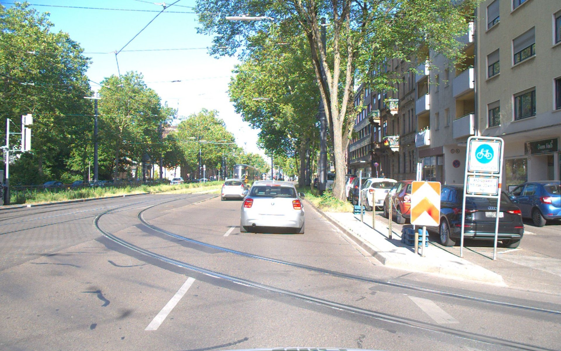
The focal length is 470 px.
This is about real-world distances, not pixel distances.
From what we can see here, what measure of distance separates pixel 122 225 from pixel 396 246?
27.6 feet

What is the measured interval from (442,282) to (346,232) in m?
6.26

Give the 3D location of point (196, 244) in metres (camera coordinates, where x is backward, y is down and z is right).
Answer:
(-10.36, 1.50, -1.94)

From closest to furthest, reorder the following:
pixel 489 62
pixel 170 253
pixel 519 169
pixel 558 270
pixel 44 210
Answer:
1. pixel 558 270
2. pixel 170 253
3. pixel 44 210
4. pixel 519 169
5. pixel 489 62

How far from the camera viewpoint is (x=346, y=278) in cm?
698

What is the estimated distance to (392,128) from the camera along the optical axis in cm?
5421

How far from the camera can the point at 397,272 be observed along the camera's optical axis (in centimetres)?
748

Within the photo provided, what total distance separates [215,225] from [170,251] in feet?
16.6

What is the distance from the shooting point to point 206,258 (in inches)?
337

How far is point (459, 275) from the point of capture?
728 cm

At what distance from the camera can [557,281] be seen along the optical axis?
7009 millimetres

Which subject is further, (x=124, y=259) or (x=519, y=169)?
(x=519, y=169)

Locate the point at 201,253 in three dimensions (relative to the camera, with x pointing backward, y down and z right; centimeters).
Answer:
(-909, 149, -162)

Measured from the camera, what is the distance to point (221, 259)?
28.1 feet

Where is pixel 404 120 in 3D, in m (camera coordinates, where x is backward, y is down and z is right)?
(-49.09, -5.18, 12.45)

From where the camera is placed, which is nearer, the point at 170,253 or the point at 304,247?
the point at 170,253

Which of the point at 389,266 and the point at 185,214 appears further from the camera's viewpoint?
the point at 185,214

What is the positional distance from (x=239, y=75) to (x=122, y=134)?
88.7 feet

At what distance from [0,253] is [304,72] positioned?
3249 cm

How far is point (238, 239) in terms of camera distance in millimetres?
11174

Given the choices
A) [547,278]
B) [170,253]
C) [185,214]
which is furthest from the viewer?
[185,214]

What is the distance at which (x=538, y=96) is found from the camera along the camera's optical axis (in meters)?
22.3

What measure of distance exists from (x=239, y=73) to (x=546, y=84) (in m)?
33.2
